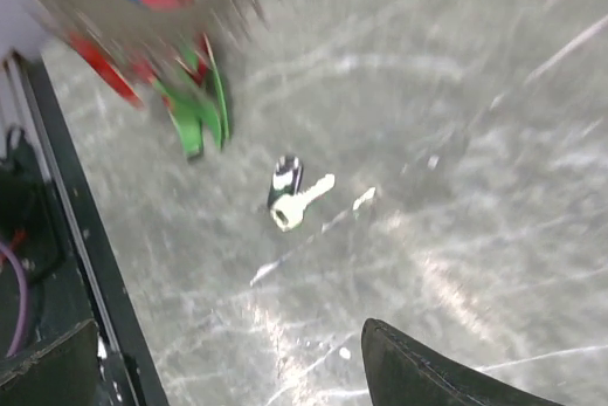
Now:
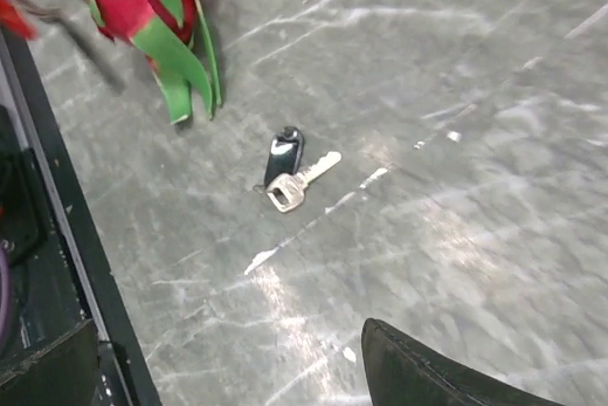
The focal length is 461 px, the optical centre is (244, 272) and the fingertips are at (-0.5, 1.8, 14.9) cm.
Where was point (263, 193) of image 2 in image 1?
[266, 213]
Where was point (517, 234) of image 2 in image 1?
[490, 243]
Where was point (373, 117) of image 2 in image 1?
[363, 147]
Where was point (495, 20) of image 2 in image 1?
[465, 66]
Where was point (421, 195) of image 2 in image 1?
[406, 212]
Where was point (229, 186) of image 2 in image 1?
[236, 208]
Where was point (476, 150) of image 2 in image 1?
[453, 172]
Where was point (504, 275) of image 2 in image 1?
[480, 279]
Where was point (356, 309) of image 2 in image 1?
[350, 313]
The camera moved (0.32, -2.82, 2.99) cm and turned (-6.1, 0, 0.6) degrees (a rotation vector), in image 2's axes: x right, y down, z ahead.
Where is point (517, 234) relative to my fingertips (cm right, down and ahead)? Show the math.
Match in image 1: (490, 243)
Lens distortion: small
Without the rotation = (490, 243) rotated by (6.1, 0, -0.6) degrees = (493, 191)
Shift in y = 191 - 234 = -43 px
Pixels from centre = 191 - 272 = -81 px
Depth = (focal length * move down - pixels from centre * move ahead) / shift = (461 * (-2.82) - (-81) * 2.99) / (-43) = (-1300.02 - (-242.19)) / (-43) = -1057.83 / (-43) = 24.6 cm
Right of the camera ~ 14.7 cm
Down from the camera ~ -2.1 cm
From the fingertips = (right, down, depth) - fingertips = (14.7, -2.1, 24.6) - (-0.5, 1.8, 14.9) = (15.2, -3.9, 9.7) cm
Between the fingers? no
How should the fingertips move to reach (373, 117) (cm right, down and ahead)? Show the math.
Match in image 1: (363, 147)
Lens distortion: small
Without the rotation = (363, 147) rotated by (6.1, 0, -0.6) degrees = (366, 91)
Shift in y = 91 - 117 = -26 px
Pixels from centre = 91 - 272 = -181 px
Depth = (focal length * move down - pixels from centre * move ahead) / shift = (461 * (-2.82) - (-181) * 2.99) / (-26) = (-1300.02 - (-541.19)) / (-26) = -758.83 / (-26) = 29.2 cm
Right of the camera = (x - centre x) * depth / focal length = (373 - 244) * 29.2 / 461 = 8.2 cm
Down from the camera = (y - centre y) * depth / focal length = (117 - 272) * 29.2 / 461 = -9.8 cm
From the fingertips = (right, down, depth) - fingertips = (8.2, -9.8, 29.2) - (-0.5, 1.8, 14.9) = (8.7, -11.6, 14.3) cm
Between the fingers? no
